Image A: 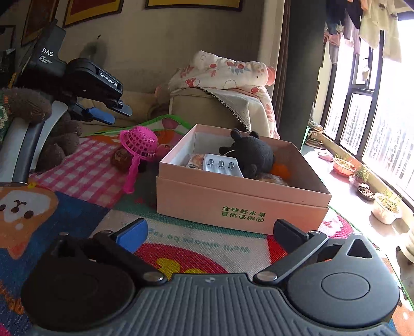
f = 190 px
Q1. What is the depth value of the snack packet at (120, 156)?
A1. 31.8 cm.

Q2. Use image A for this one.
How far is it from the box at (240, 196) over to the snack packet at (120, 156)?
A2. 23.3 cm.

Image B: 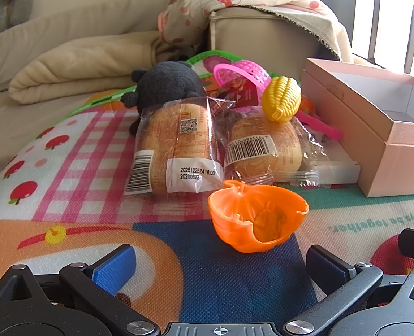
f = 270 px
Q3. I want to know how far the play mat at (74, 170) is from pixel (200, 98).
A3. 13.2 cm.

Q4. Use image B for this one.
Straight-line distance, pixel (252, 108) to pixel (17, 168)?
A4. 25.1 cm.

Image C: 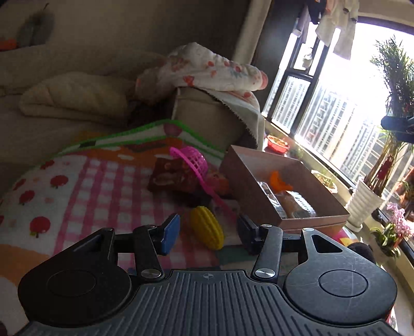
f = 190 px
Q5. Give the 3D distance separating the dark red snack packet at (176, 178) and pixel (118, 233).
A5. 12.0 cm.

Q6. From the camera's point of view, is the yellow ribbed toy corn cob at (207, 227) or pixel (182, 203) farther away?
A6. Pixel (182, 203).

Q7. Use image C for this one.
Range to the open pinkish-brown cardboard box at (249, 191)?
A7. 28.6 cm.

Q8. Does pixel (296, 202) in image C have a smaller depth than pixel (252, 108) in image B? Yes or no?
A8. No.

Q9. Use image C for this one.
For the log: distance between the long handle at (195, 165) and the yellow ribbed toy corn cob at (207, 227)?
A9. 10.0 cm.

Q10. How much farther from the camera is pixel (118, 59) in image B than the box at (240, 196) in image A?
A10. 39.0 cm.

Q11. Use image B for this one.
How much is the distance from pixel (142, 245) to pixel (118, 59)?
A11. 55.3 cm.

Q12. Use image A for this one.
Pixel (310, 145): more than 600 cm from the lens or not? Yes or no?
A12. No.

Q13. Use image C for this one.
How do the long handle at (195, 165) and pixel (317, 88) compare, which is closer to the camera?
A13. The long handle at (195, 165).

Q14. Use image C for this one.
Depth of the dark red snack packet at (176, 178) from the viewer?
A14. 28.9 cm.

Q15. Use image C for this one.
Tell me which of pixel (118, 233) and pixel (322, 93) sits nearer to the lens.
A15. Pixel (118, 233).

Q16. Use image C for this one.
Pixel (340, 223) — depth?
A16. 28.9 cm.

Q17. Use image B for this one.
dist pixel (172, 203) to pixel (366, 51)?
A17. 365.2 cm.

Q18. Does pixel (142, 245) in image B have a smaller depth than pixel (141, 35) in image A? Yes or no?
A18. Yes.

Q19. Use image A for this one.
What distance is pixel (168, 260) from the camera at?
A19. 17.0 cm.

